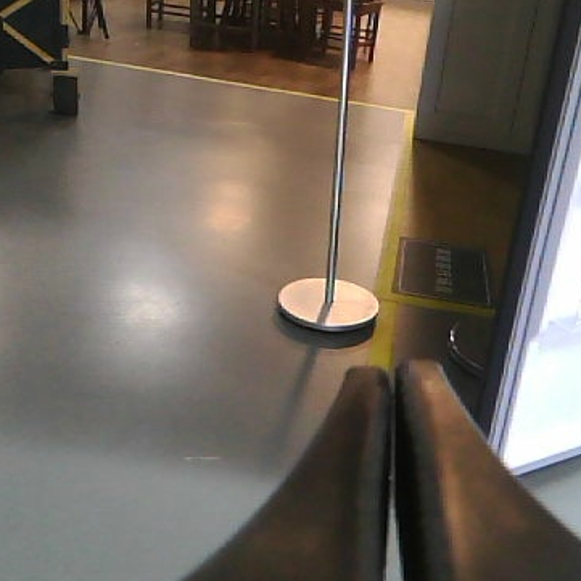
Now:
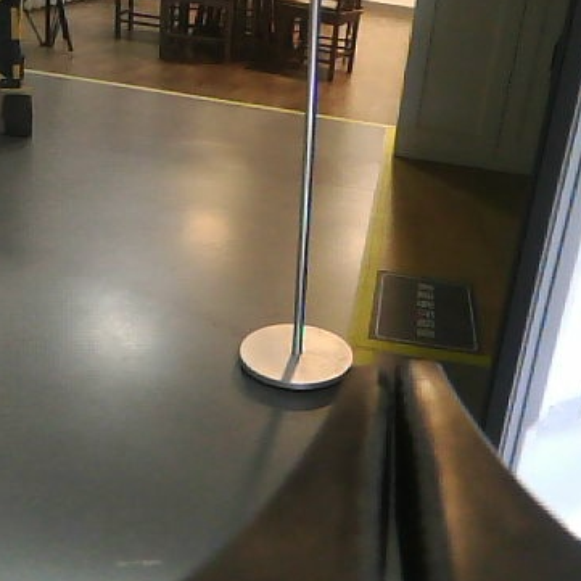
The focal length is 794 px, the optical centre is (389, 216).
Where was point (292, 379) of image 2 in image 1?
[325, 322]
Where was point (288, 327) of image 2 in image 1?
[321, 280]
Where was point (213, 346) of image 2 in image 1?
[253, 296]
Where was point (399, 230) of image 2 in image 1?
[419, 203]
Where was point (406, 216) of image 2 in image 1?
[425, 191]
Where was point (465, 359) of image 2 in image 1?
[479, 312]
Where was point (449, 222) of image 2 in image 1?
[465, 197]
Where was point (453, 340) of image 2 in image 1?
[468, 296]
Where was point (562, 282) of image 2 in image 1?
[559, 216]
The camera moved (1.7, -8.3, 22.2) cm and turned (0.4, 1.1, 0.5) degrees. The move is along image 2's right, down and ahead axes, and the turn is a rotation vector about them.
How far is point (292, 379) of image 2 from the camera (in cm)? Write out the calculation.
Same point in image 1: (325, 322)
Lens distortion: small
With the camera's turn undone = (325, 322) rotated by (-0.4, -1.1, -0.5) degrees = (311, 328)
Parallax in y = 328 - 379 = -51 px
Pixels from centre = 328 - 216 = 112 px
Depth = (focal length * move down - pixels from centre * move ahead) / parallax = (794 * (-8.3) - 112 * 22.2) / (-51) = (-6590.2 - 2486.4) / (-51) = -9076.6 / (-51) = 178.0 cm
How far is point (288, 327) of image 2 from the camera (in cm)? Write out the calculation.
Same point in image 1: (321, 280)
Lens distortion: small
With the camera's turn undone = (321, 280) rotated by (-0.4, -1.1, -0.5) degrees = (306, 286)
Parallax in y = 286 - 327 = -41 px
Pixels from centre = 286 - 216 = 70 px
Depth = (focal length * move down - pixels from centre * move ahead) / parallax = (794 * (-8.3) - 70 * 22.2) / (-41) = (-6590.2 - 1554) / (-41) = -8144.2 / (-41) = 198.6 cm
